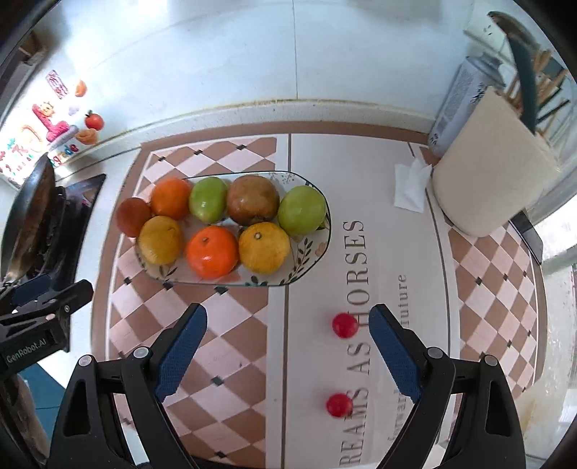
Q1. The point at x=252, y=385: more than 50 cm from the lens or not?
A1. No.

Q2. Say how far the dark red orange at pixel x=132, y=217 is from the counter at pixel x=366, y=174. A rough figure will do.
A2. 34 cm.

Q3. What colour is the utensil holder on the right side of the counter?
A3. Cream or off-white

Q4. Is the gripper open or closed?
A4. The gripper is open.

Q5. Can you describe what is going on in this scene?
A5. A kitchen counter is seen from above, with an oval patterned dish of fruit on a brown and white checked surface. Two small round red items lie on a plain panel with printed words, and a holder full of utensils stands to the right. Dark gripper parts reach in from the lower edge and the left side.

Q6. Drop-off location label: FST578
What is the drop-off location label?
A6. FST578

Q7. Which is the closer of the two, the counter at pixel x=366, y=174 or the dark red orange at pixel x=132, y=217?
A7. The dark red orange.

